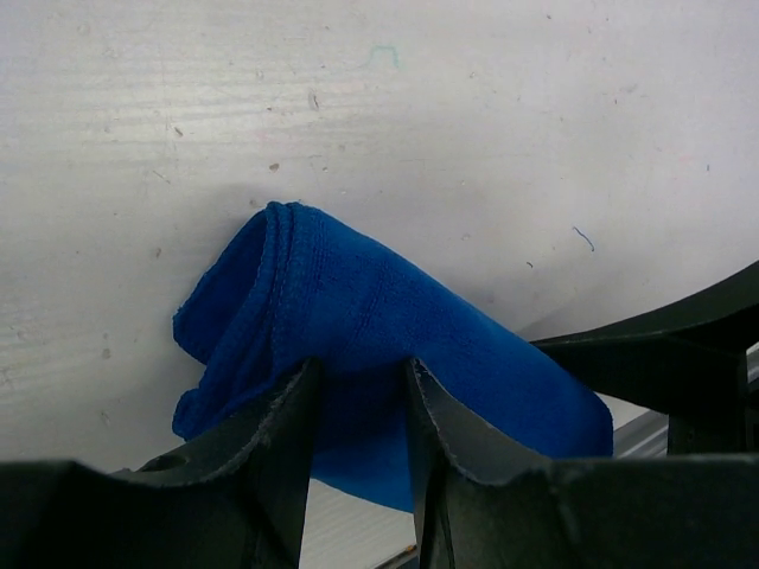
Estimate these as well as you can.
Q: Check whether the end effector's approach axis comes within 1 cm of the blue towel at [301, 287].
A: No
